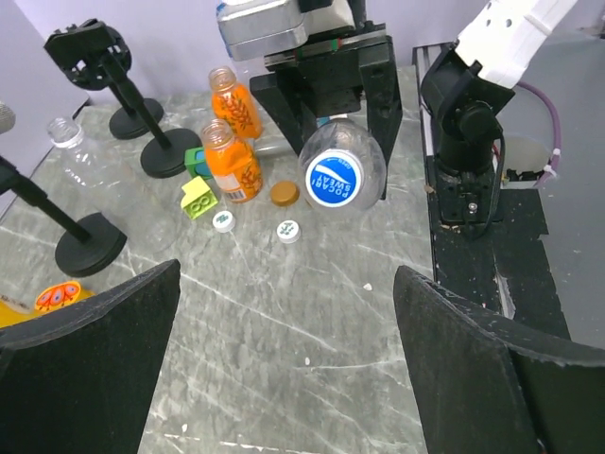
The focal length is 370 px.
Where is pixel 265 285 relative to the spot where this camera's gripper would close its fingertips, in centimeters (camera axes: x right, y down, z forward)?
(-3.8, 5.0, 30.4)

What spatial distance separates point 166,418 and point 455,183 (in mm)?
429

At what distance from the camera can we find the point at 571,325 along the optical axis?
350 mm

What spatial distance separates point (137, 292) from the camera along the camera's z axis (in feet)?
0.366

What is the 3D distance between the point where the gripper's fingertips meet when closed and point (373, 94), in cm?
14.9

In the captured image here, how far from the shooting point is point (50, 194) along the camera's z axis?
2.146 ft

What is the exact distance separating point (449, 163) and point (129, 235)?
0.423 m

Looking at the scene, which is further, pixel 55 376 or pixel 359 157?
pixel 359 157

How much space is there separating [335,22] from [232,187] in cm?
32.0

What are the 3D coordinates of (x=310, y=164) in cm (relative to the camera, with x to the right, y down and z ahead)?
(0.5, -3.4, 19.6)

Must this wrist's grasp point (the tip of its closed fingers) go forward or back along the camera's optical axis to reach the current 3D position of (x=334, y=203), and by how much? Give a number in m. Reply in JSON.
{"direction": "forward", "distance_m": 0.046}

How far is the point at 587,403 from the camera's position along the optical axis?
5.2 cm

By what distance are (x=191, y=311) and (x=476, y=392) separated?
1.372 ft

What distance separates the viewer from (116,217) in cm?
44.9

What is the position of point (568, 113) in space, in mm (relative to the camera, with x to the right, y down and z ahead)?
(366, -159, 500)

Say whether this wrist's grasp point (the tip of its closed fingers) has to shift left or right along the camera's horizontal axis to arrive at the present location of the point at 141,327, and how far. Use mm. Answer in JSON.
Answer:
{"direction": "left", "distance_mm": 44}

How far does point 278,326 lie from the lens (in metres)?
0.418

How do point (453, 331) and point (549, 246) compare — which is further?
point (549, 246)

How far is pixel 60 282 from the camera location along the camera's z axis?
1.734ft

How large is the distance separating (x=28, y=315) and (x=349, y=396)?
339 mm

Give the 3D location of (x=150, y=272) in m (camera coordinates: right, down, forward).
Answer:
(-0.053, 0.015, 0.129)

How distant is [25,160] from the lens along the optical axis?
71.6 cm

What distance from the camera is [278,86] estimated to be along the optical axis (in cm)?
24.0

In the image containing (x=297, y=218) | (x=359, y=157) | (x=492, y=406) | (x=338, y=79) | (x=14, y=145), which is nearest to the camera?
(x=492, y=406)

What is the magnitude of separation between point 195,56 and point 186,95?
7.6cm

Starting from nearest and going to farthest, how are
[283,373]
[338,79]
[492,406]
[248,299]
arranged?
1. [492,406]
2. [338,79]
3. [283,373]
4. [248,299]

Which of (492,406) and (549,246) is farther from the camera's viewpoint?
(549,246)
